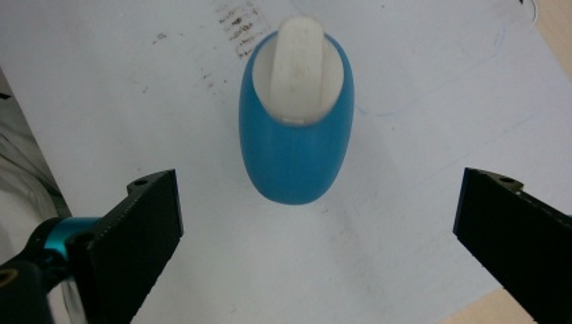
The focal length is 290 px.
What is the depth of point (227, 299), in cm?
28.6
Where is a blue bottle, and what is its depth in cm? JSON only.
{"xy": [297, 91], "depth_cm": 9.7}
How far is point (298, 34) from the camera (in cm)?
9.4
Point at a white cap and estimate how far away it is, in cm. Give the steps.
Location: (298, 66)
Edge pixels: (274, 37), (324, 115)
Apparent size = sqrt((324 - 274)**2 + (115 - 37)**2) = 93 px
Real size ~ 3.1 cm
Depth = focal length * real size / apparent size = 290 * 3.1 / 93 = 9.7 cm
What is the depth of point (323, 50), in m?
0.10
